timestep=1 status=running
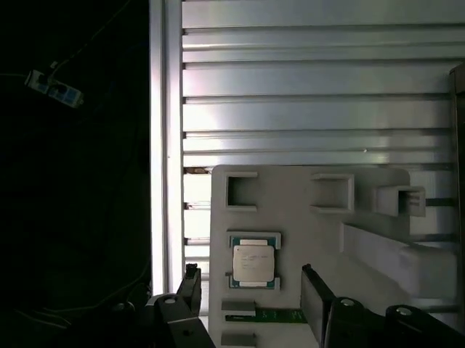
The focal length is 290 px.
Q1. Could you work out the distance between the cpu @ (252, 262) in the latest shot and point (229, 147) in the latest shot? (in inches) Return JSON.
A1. {"estimate_in": 5.0}

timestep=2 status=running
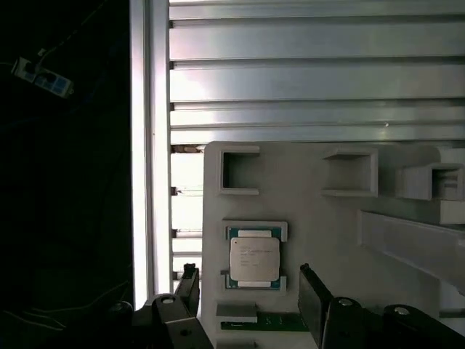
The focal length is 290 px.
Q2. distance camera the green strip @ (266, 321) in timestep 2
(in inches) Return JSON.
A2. {"estimate_in": 9.7}

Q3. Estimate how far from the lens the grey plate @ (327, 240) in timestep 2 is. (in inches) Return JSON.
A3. {"estimate_in": 10.3}

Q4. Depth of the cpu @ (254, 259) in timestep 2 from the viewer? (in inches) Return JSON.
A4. {"estimate_in": 9.7}

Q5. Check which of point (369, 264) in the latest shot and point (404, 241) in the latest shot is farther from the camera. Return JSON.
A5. {"estimate": "point (369, 264) in the latest shot"}

